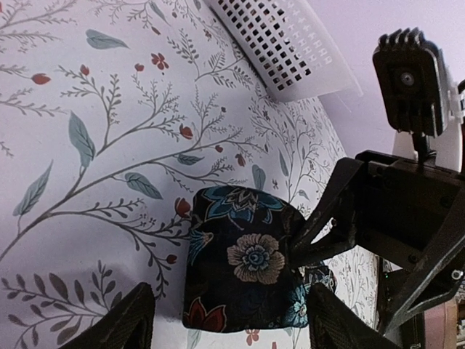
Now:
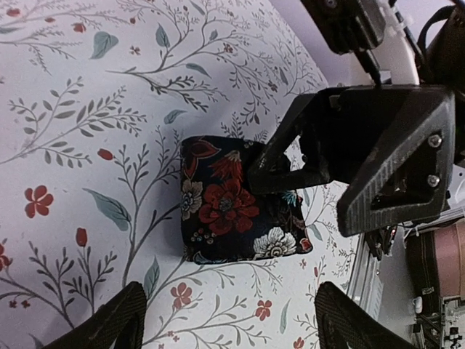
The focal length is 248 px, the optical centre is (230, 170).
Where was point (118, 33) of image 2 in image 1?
[262, 165]
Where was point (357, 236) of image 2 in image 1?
[374, 308]
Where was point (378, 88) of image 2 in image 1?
moved
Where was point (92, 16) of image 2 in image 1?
[244, 144]
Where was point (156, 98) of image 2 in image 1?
hidden
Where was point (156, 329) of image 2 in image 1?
out of view
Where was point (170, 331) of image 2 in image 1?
out of view
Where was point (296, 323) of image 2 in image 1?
out of view
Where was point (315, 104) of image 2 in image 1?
moved
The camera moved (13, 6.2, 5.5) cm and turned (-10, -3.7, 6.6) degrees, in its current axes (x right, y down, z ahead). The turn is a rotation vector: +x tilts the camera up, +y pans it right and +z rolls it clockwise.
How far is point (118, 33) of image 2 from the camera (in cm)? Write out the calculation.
Same point in image 1: (262, 165)
Lens distortion: too large to triangulate
Depth ≈ 16.3 cm
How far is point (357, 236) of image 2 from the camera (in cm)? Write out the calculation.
Same point in image 1: (374, 308)
Lens distortion: too large to triangulate
Depth ≈ 33.1 cm
